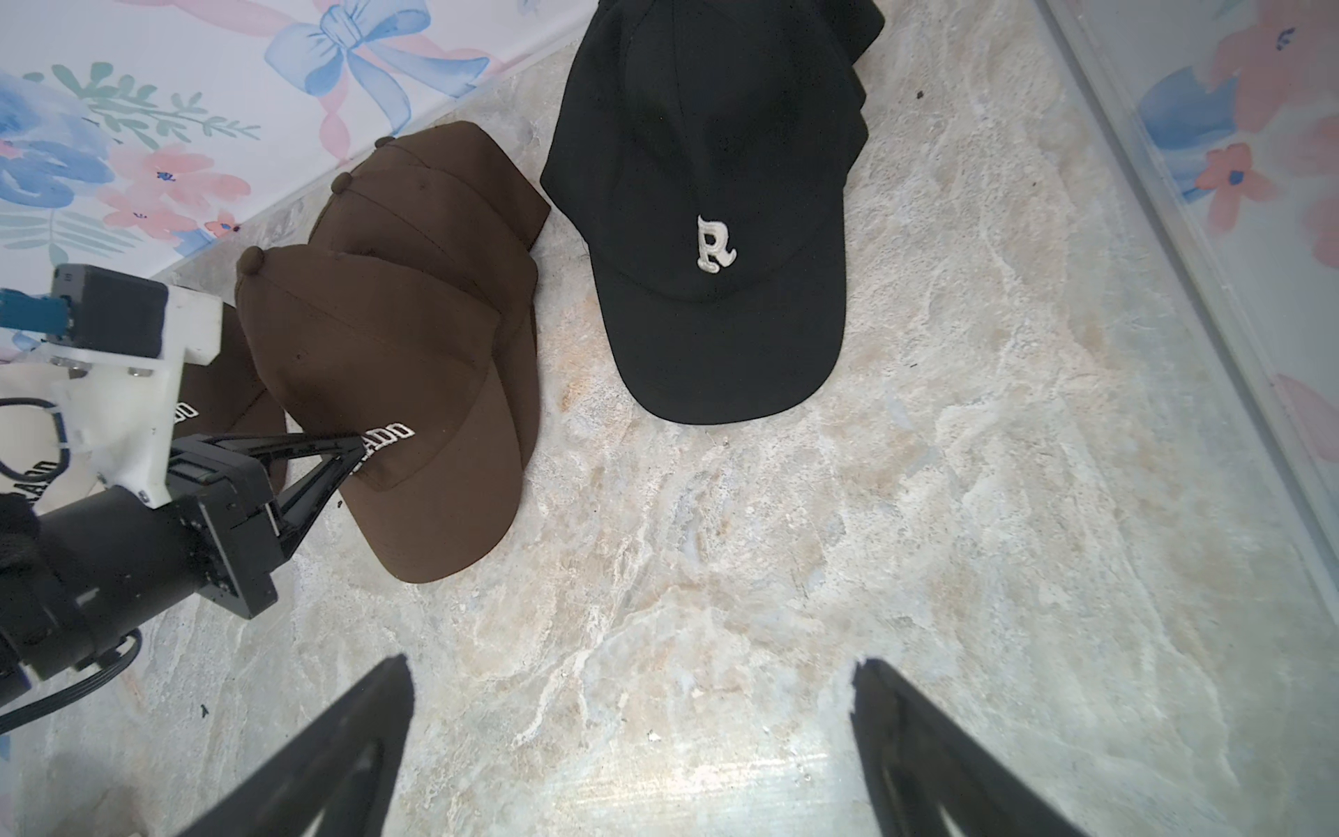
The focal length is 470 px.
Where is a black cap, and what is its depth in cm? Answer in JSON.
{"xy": [708, 134], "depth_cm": 24.3}
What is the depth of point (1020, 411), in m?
0.291
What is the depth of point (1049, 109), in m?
0.307
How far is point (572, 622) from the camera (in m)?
0.353
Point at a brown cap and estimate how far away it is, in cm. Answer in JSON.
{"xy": [369, 341], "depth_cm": 28.7}
